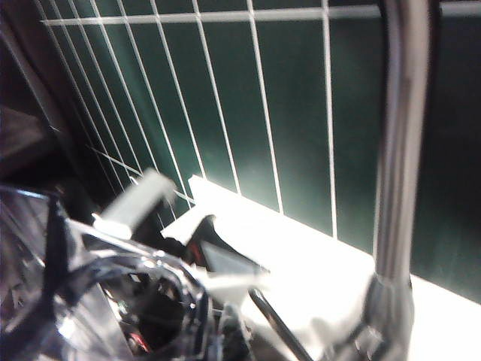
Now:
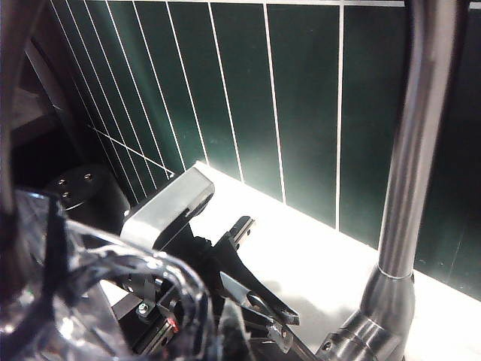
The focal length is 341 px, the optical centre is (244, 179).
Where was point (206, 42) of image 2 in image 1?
[198, 59]
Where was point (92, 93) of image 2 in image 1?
[92, 116]
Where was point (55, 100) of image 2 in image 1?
[55, 122]
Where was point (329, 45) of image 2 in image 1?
[316, 56]
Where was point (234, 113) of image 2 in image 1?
[228, 126]
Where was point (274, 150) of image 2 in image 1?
[269, 162]
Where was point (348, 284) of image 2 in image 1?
[349, 294]
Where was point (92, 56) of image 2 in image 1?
[89, 77]
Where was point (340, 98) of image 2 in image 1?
[329, 107]
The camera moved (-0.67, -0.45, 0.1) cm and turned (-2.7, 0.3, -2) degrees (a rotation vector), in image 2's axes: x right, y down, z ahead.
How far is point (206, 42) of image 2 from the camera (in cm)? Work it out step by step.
Match in image 1: (198, 59)
Lens distortion: small
Without the rotation = (198, 59) rotated by (2.7, -0.3, 2) degrees = (200, 39)
Shift in x = 200 − 206 = -6 px, too small to triangulate
Depth ≈ 38.3 cm
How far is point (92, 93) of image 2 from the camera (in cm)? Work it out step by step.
Match in image 1: (92, 116)
Lens distortion: small
Without the rotation = (92, 116) rotated by (2.7, -0.3, 2) degrees = (91, 94)
Shift in x = 91 − 92 = -1 px, too small to triangulate
Depth ≈ 74.0 cm
